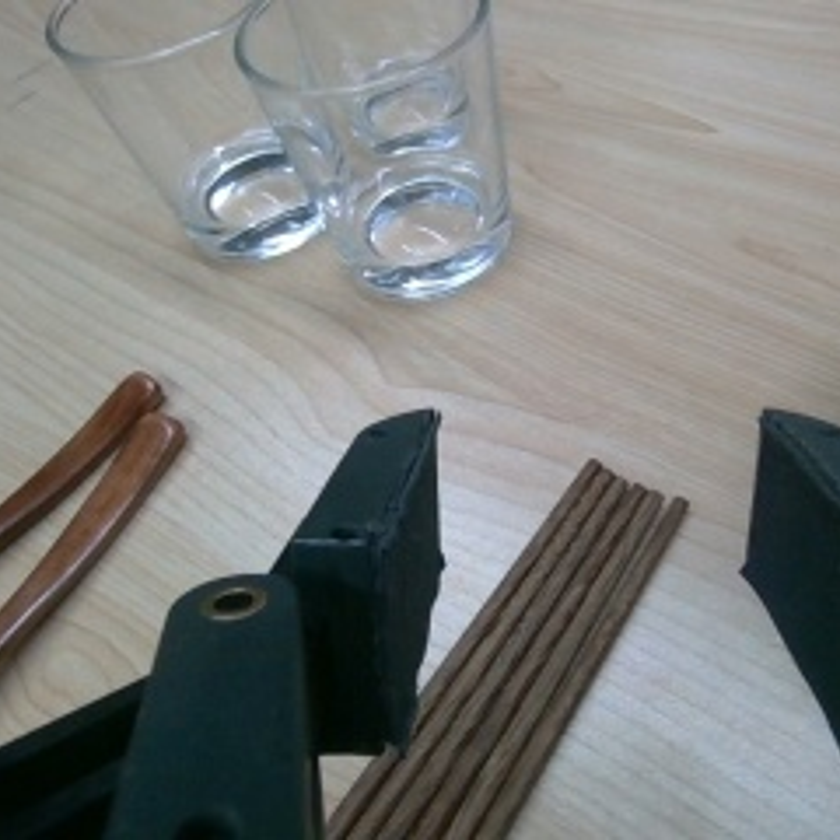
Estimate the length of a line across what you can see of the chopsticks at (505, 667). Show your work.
Physical size ≈ 3.3 cm
Edge pixels: (463, 637), (571, 715)
Apparent size = √((571 − 463)² + (715 − 637)²) = 133 px
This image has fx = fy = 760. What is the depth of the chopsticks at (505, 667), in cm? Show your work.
Distance = focal length × physical size ÷ apparent size = 760 × 3.3 ÷ 133 = 18.9 cm
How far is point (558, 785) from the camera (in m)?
0.173
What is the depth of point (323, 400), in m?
0.245
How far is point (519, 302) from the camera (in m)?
0.258
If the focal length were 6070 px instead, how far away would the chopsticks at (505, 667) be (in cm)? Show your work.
Distance = focal length × physical size ÷ apparent size = 6070 × 3.3 ÷ 133 = 150.6 cm
